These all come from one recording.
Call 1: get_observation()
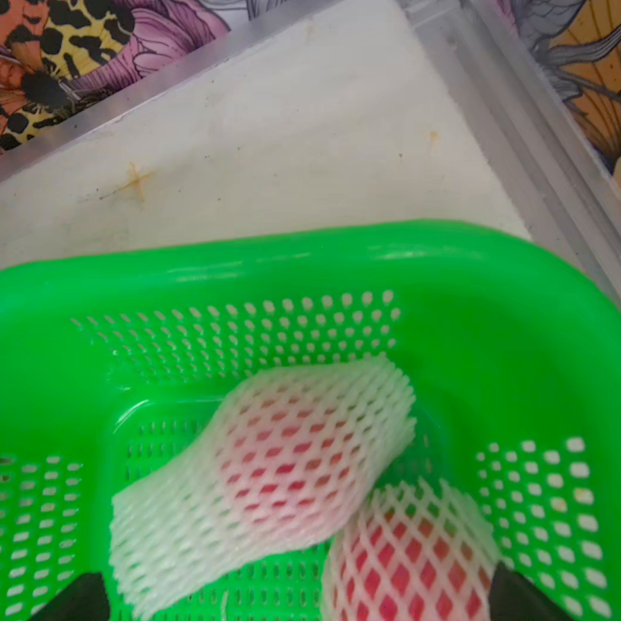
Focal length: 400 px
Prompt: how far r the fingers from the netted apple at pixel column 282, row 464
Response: 54 millimetres from the fingertips.

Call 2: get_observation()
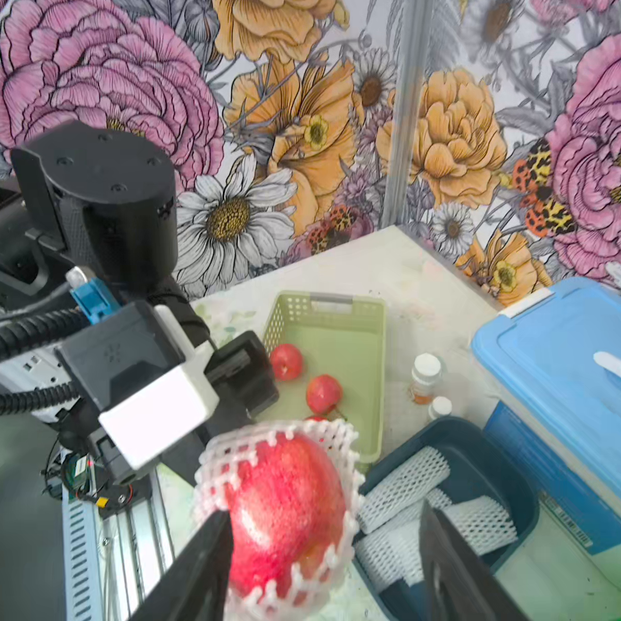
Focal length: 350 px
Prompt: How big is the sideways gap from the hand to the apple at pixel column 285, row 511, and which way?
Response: That's 16 millimetres left.

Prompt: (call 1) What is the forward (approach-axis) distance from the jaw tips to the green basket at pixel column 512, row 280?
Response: About 61 millimetres along the axis.

